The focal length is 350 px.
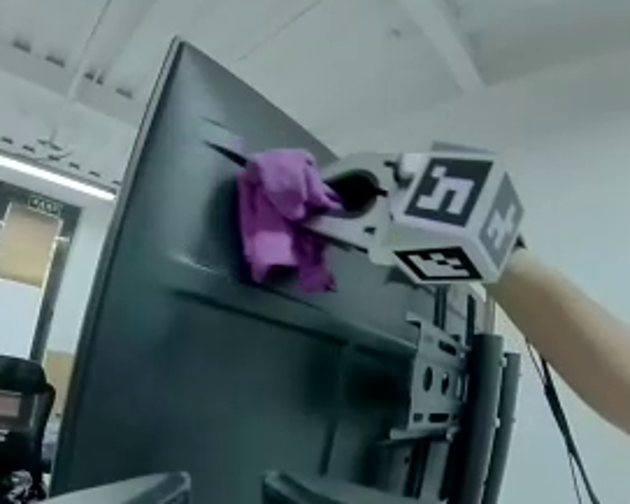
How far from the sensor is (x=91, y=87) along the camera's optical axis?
2.37m

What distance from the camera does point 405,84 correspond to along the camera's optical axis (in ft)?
7.86

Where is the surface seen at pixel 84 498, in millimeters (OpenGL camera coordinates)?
(-56, -63, -62)

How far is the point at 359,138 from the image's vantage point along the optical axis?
2.59 m

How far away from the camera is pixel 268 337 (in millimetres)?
399

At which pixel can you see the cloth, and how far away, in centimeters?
(284, 214), 34.7 centimeters

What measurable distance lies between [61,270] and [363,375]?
4075 mm

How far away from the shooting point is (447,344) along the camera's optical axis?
57.6cm

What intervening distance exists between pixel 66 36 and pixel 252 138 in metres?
2.63

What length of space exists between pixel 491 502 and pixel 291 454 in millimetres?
570

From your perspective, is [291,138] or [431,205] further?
[291,138]

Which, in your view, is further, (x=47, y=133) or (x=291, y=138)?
(x=47, y=133)

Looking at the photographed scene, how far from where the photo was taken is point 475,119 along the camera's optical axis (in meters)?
2.00

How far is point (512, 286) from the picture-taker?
31.8 centimetres

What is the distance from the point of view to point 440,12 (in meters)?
1.79

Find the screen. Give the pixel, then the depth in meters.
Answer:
[180, 333], 0.313 meters

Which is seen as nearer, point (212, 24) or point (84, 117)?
point (212, 24)

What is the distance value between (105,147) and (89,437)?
11.571 ft

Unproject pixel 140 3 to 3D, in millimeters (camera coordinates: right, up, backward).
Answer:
(-982, 1590, -1771)
